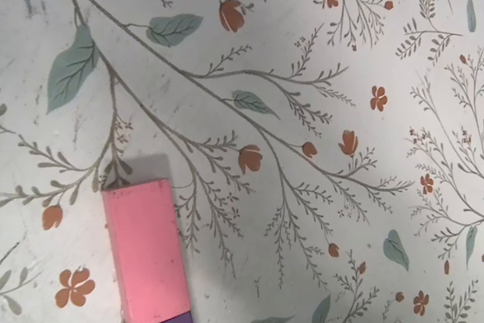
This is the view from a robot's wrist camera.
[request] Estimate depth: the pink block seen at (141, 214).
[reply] About 18.7 cm.
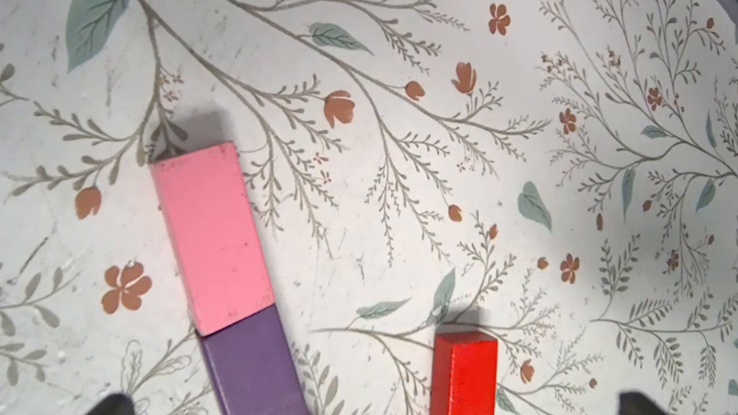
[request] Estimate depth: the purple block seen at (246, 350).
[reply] About 18.1 cm.
